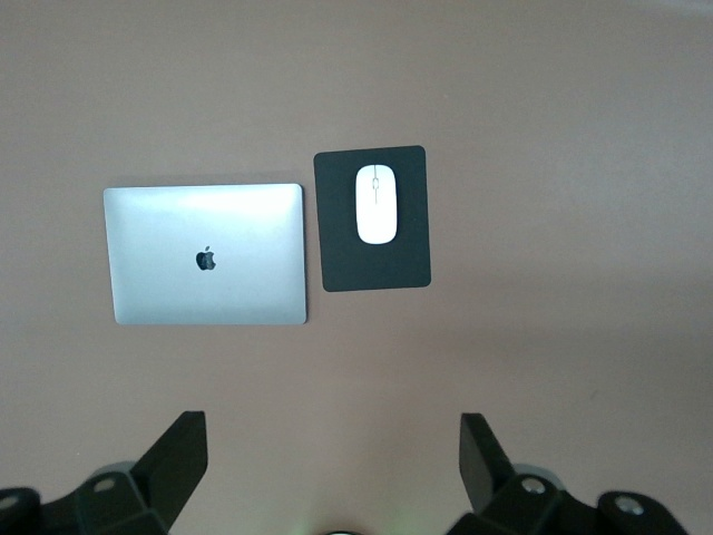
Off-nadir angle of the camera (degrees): 7
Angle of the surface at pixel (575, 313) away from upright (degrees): 90
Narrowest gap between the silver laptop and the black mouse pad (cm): 2
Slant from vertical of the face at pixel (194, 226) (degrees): 89
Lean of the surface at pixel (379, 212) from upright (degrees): 85
